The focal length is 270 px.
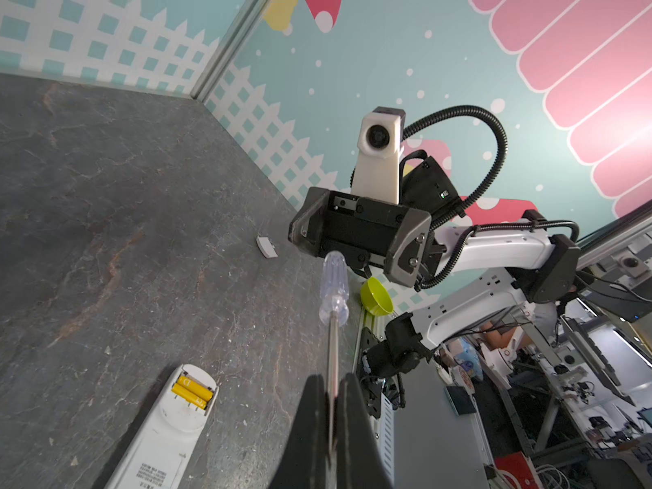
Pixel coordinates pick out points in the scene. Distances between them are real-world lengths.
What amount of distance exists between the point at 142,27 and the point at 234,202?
0.352 m

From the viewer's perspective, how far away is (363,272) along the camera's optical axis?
0.285 metres

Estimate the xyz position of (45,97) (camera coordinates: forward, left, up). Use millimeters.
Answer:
(402, 413, 203)

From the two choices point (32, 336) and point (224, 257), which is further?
point (224, 257)

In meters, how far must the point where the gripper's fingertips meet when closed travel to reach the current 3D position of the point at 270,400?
0.350

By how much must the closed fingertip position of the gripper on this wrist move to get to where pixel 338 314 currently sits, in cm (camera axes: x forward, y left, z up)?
(4.4, -0.6, 1.5)

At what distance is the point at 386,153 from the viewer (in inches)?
9.73

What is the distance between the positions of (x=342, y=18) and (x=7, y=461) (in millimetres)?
854

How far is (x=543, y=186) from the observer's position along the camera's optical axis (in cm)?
68.9

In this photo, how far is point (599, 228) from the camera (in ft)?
2.282

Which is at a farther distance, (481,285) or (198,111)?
(198,111)

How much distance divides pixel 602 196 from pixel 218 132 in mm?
995

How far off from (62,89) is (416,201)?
56.8 centimetres

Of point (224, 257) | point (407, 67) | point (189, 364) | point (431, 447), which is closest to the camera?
point (189, 364)

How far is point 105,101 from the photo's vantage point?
48.7 cm

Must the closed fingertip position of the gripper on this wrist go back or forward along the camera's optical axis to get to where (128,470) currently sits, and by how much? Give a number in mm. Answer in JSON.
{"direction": "forward", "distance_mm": 145}

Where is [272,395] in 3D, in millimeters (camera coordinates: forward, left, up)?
(402, 77, -203)

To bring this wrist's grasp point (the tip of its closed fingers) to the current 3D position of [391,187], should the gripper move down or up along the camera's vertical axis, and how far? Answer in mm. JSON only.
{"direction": "up", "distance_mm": 100}

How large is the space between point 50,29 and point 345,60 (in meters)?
0.563

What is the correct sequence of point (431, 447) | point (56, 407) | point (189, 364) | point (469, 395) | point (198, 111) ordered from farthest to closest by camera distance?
point (469, 395) → point (198, 111) → point (431, 447) → point (189, 364) → point (56, 407)

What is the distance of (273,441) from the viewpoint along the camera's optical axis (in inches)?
14.42

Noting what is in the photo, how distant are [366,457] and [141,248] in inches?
16.43

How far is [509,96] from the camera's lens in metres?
0.638

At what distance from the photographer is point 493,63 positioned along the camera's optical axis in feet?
2.044

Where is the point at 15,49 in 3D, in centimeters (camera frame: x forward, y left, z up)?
(40.4, 46.1, 27.1)

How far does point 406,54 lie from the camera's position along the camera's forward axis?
2.151ft

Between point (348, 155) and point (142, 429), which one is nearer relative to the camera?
point (142, 429)
